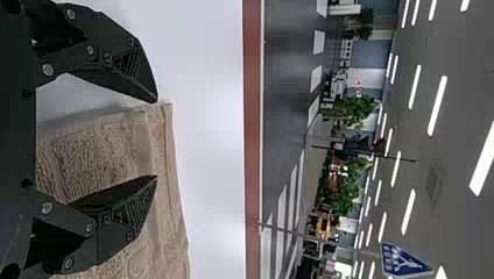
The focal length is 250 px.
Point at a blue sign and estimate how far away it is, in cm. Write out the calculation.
Position in the image: (402, 263)
Edge pixels: (382, 260), (423, 260)
Apparent size = 423 - 382 = 41 px
Real size ~ 41.8 cm
Distance = focal length * real size / apparent size = 250 * 41.8 / 41 = 254.9 cm
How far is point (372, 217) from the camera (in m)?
11.168
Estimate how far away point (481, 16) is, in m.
3.899
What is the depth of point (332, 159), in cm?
1377.0
